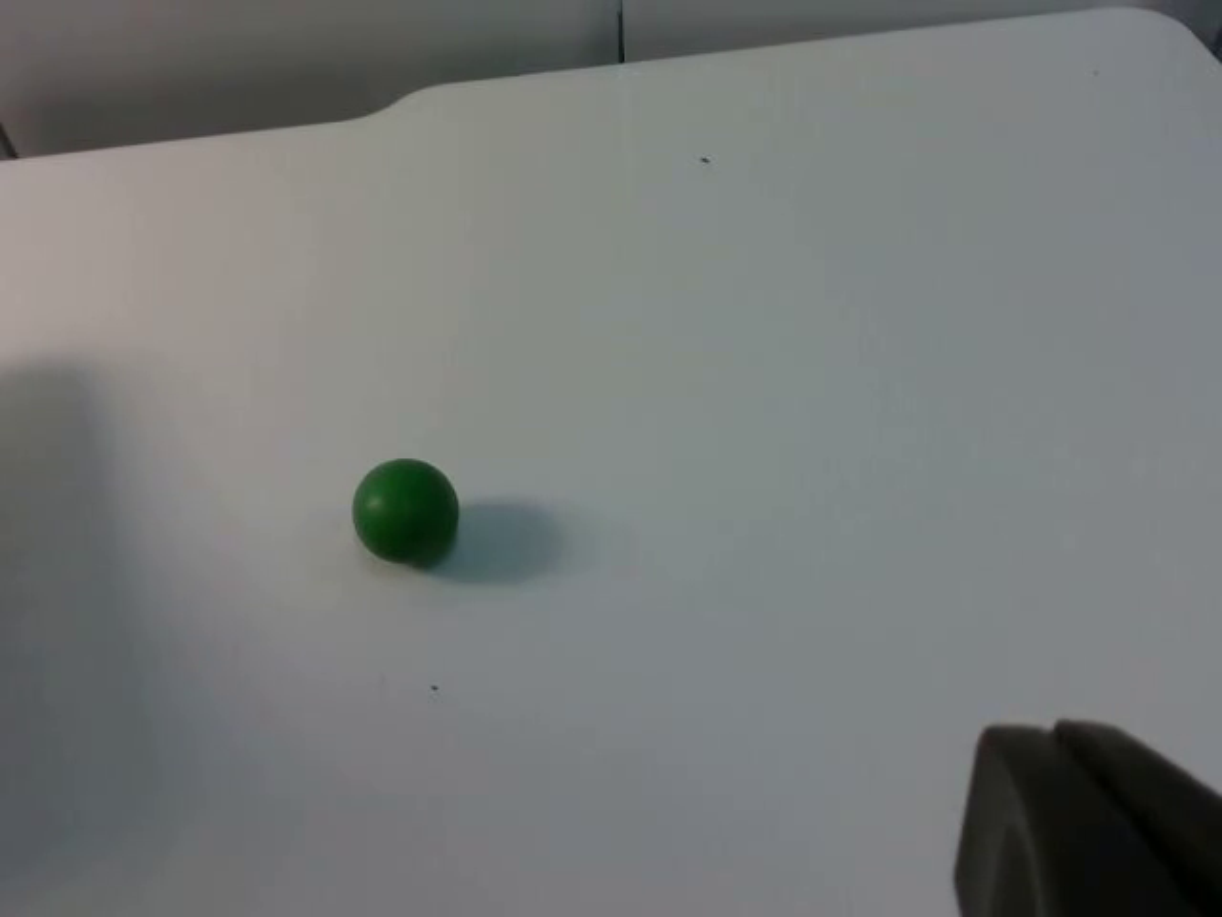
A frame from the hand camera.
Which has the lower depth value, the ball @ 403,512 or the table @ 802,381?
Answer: Going with the ball.
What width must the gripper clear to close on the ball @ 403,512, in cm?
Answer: That'd be about 4.2 centimeters.
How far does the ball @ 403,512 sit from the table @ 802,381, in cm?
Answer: Somewhere around 20.4 centimeters.
